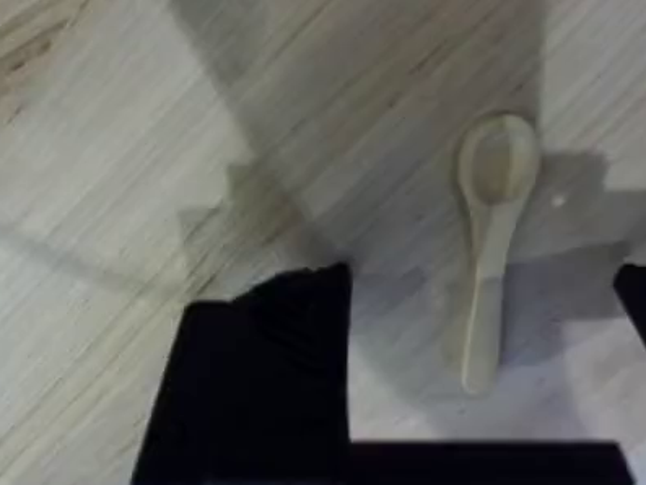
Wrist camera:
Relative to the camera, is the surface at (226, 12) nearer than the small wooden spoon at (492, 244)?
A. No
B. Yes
B.

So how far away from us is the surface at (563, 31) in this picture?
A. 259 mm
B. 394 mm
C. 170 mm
C.

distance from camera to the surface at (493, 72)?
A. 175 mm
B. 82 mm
A.

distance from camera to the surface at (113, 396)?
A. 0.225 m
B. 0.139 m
A.

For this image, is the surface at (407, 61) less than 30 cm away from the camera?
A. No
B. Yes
B.

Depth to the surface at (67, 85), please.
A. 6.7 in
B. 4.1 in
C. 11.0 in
A.

